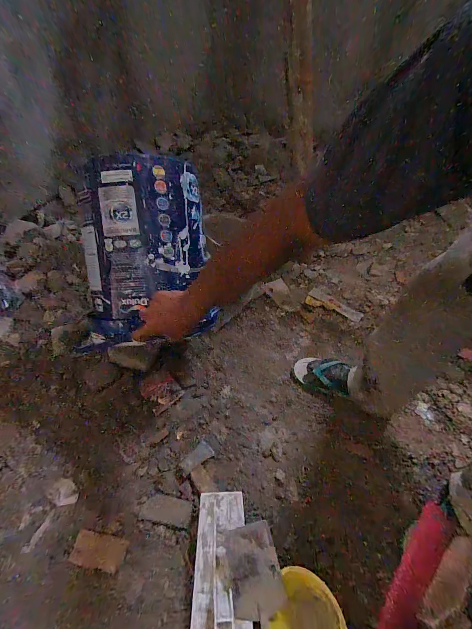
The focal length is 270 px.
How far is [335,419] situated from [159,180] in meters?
0.722

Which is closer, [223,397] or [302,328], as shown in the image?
[223,397]

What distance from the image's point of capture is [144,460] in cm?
63.7

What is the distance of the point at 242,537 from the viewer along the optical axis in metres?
0.528

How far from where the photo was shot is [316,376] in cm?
81.0

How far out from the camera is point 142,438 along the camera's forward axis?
670 millimetres

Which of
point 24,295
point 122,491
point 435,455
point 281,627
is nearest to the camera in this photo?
point 281,627

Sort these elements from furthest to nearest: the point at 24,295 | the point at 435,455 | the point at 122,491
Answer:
the point at 24,295
the point at 435,455
the point at 122,491

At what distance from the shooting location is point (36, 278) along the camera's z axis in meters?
0.981

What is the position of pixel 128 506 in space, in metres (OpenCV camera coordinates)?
(-0.225, 0.401, 0.572)

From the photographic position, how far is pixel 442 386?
2.733 ft

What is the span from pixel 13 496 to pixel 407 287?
1278 millimetres

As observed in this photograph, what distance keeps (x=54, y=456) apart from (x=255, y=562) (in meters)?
0.487

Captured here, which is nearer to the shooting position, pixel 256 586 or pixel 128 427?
pixel 256 586

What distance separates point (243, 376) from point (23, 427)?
0.565 meters

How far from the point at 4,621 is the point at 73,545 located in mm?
128

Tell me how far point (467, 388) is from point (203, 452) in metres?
0.805

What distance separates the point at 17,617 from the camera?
468 millimetres

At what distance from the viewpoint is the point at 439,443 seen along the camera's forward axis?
705 millimetres

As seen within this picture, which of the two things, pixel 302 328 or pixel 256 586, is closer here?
pixel 256 586

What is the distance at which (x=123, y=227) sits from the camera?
536mm

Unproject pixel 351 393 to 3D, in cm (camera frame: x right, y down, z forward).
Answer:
(33.1, 22.8, 78.8)

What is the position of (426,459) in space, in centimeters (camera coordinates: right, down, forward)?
(46.9, 35.8, 67.5)
